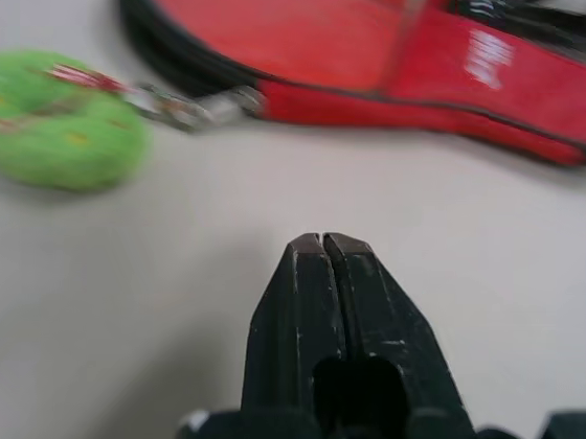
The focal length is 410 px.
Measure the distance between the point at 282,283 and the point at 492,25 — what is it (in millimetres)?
244

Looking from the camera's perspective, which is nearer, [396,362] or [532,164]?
[396,362]

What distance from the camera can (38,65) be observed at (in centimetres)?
15.1

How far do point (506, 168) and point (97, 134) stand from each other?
18.3 centimetres

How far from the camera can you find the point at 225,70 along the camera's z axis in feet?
0.542

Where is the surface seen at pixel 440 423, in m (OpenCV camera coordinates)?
(0.019, 0.027, 0.055)

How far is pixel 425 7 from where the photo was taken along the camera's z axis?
0.236 metres

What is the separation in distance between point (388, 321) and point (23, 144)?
128 millimetres

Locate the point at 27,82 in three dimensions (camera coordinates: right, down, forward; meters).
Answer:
(-0.097, -0.050, 0.147)

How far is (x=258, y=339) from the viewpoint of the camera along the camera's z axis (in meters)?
0.067

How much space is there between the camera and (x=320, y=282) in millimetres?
71

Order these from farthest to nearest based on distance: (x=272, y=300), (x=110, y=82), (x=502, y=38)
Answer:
(x=502, y=38) → (x=110, y=82) → (x=272, y=300)

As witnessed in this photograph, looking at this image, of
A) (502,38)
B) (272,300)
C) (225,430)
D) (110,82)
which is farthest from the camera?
(502,38)

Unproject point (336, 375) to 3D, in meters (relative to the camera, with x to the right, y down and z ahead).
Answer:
(0.006, 0.023, 0.060)

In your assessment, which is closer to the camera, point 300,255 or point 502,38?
point 300,255

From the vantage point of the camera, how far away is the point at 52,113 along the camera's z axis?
0.143 metres

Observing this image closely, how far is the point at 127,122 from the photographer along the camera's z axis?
5.72 inches

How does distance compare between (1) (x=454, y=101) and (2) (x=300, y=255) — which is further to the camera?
(1) (x=454, y=101)

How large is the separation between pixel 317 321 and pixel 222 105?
12.6 centimetres

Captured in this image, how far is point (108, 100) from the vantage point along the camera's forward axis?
5.83 inches

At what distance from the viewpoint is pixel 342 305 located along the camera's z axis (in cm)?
6.8
